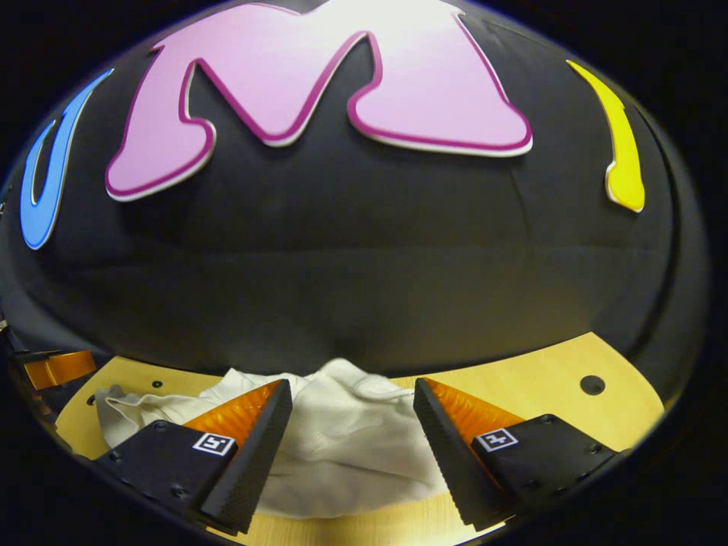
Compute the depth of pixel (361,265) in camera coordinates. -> 19.5 cm
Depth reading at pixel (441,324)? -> 24.4 cm
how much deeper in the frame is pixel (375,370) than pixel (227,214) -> 13.3 cm
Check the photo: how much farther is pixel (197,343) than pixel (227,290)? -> 5.0 cm
